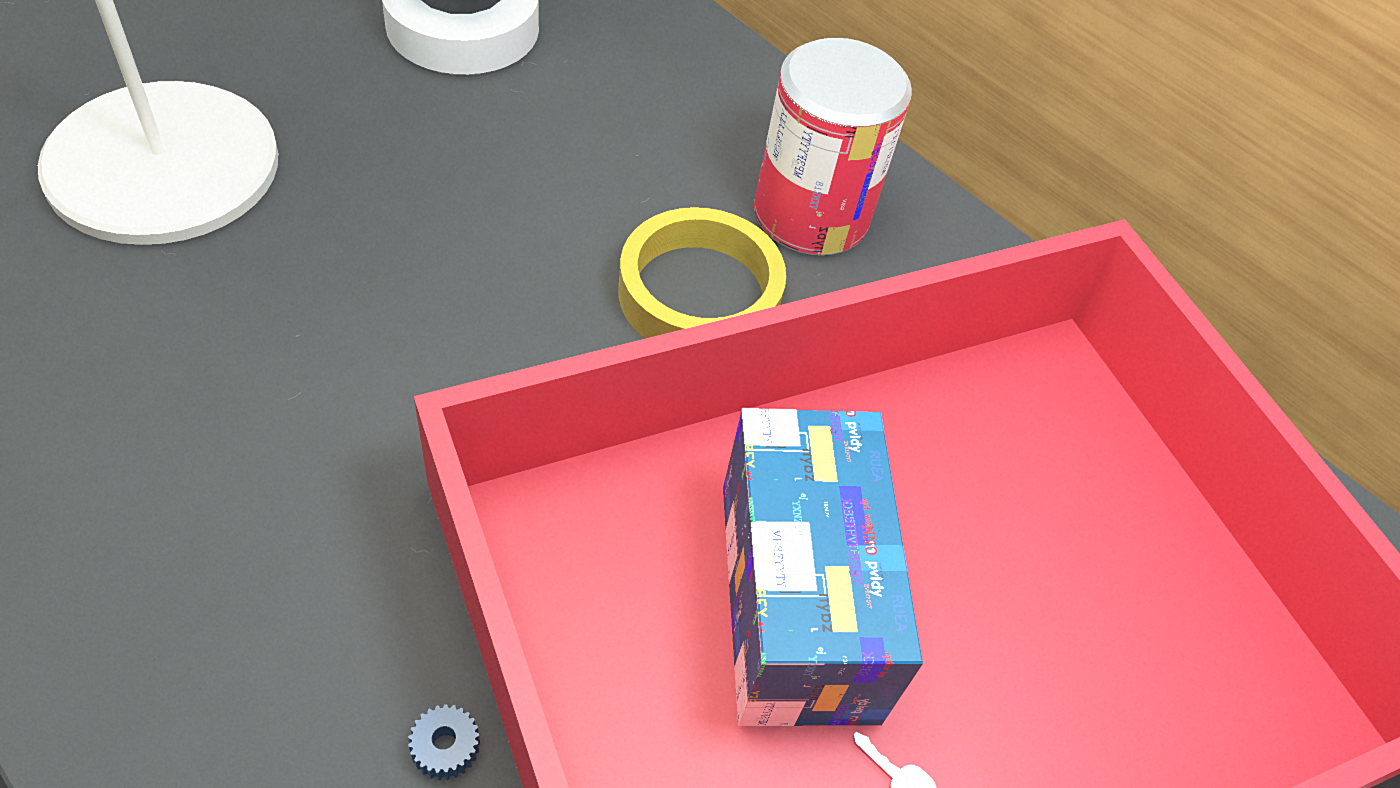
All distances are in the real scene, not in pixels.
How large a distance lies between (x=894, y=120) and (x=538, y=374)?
0.25 meters

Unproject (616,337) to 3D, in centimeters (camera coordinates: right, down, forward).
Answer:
(-4.7, -3.2, 64.3)

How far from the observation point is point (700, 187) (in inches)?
28.44

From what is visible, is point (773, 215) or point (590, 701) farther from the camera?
point (773, 215)

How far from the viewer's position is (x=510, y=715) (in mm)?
459

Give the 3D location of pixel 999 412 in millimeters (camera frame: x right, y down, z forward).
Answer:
(168, 10, 638)

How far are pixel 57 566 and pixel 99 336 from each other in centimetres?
13.7

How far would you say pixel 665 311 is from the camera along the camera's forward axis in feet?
2.06

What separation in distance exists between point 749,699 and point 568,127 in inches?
16.20

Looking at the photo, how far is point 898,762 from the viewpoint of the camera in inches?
20.20

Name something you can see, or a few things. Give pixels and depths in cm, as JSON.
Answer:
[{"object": "can", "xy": [830, 144], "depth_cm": 62.3}]

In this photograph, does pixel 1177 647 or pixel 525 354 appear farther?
pixel 525 354

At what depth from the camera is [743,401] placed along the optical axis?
2.008 feet

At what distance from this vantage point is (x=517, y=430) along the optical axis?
0.55 metres

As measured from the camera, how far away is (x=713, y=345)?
21.96 inches

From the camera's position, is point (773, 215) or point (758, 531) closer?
point (758, 531)

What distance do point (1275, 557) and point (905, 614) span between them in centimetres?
23.4

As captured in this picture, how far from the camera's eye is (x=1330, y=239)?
0.89 m
